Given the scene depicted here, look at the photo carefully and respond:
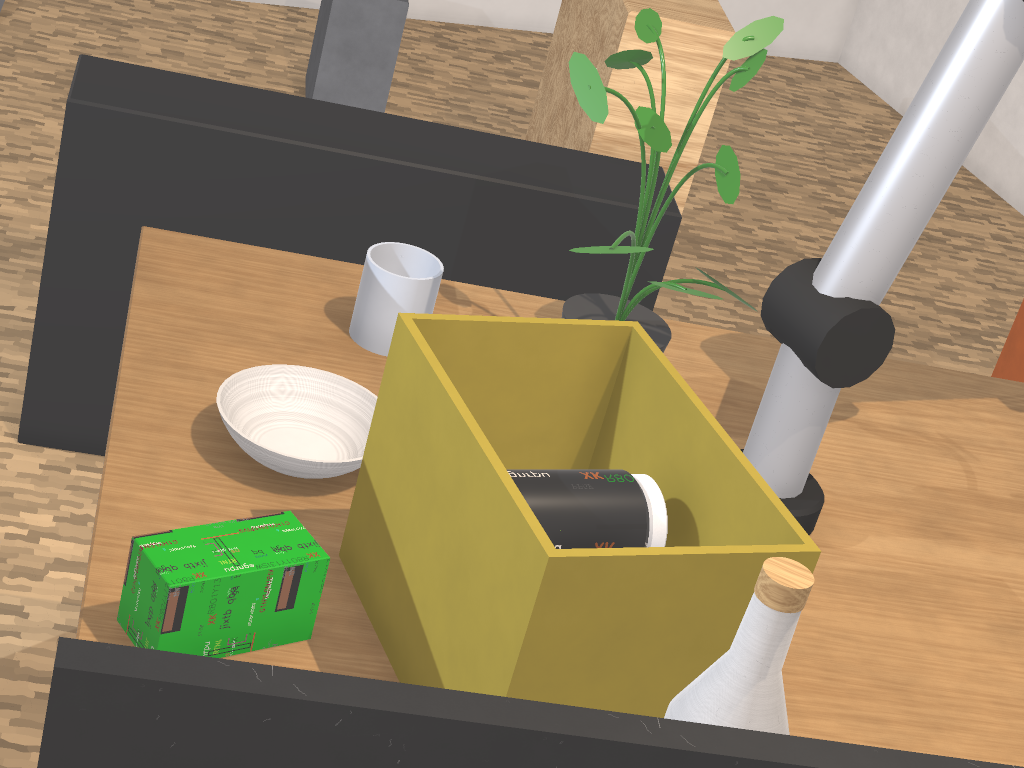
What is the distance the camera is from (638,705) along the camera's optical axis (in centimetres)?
130.5

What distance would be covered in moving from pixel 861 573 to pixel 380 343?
0.489 m

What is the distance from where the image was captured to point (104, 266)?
2784mm

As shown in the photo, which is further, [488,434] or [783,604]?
[488,434]

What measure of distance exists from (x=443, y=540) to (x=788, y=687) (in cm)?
34.5

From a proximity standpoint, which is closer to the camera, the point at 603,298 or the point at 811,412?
the point at 811,412

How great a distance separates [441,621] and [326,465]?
26.4 cm

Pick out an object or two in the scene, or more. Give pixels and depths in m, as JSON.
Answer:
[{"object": "mug", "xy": [393, 292], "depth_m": 1.804}, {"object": "bowl", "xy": [298, 419], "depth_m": 1.686}]

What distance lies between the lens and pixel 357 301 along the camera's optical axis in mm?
1838

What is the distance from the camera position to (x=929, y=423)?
6.541ft

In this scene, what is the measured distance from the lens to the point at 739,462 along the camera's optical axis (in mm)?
1367

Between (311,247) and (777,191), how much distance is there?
2016mm

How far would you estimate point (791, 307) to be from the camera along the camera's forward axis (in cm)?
164.6

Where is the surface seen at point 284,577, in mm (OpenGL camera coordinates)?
(-161, -137, -1385)

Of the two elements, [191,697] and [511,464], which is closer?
[191,697]

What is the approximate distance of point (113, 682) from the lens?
31.55 inches

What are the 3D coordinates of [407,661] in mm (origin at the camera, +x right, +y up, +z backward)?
(-75, -199, -1406)

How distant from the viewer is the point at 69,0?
4530mm
